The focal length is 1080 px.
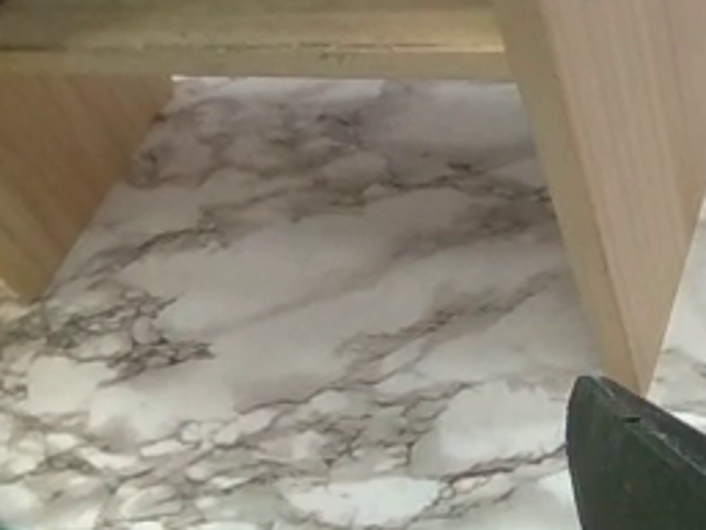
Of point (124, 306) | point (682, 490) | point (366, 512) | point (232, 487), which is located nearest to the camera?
point (682, 490)

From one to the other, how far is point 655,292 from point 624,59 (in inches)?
4.89

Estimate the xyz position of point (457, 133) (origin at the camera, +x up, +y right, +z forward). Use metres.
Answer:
(0.079, 0.062, 0.652)

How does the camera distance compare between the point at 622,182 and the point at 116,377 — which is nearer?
the point at 622,182

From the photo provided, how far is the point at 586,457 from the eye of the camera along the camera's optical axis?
14.0cm

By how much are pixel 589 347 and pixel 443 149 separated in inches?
6.78

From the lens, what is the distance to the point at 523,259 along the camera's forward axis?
57.4cm

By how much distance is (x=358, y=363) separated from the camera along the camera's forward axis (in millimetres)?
566

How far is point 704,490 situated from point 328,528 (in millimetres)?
423

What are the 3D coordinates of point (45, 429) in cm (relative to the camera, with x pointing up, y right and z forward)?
(-9.4, -17.6, 61.0)

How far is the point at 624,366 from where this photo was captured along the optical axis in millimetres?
477

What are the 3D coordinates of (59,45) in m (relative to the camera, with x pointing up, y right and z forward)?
(0.092, -0.124, 0.448)

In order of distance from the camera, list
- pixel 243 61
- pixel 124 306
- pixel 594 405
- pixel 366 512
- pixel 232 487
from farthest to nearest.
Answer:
pixel 124 306, pixel 232 487, pixel 366 512, pixel 243 61, pixel 594 405

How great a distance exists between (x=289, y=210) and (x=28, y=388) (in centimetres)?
19.0

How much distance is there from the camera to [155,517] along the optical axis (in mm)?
546

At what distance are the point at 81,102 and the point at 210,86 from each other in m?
0.105

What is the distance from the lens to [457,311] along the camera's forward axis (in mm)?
567

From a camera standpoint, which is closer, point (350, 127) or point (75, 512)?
point (75, 512)

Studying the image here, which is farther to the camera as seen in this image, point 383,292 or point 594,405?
point 383,292

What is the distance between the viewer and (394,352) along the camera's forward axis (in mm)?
563

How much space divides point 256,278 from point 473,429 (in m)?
0.174

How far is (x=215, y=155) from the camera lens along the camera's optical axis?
2.347 feet

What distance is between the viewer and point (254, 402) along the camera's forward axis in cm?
57.2
